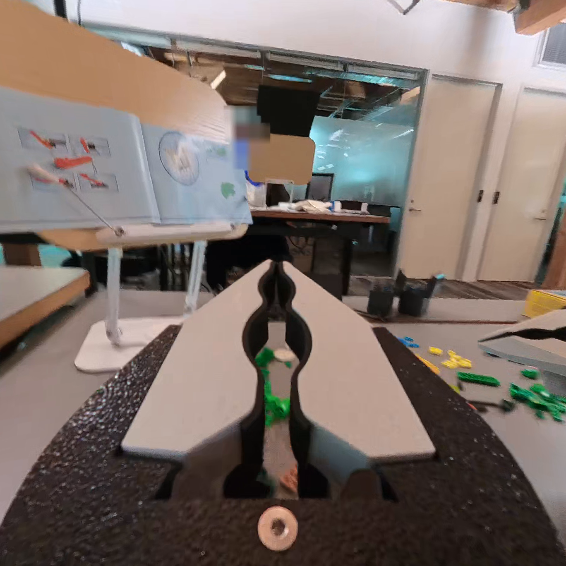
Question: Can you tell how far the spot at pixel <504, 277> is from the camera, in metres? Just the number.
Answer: 4.842

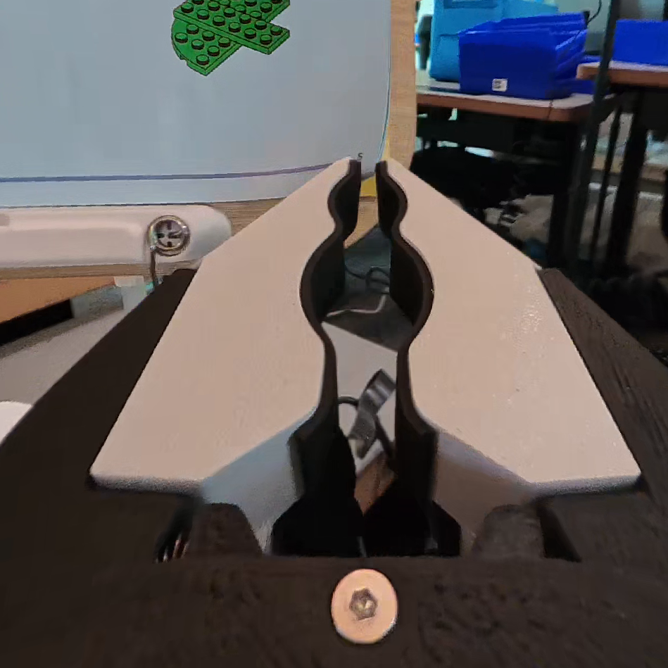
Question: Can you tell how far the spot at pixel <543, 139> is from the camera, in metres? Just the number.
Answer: 1.420

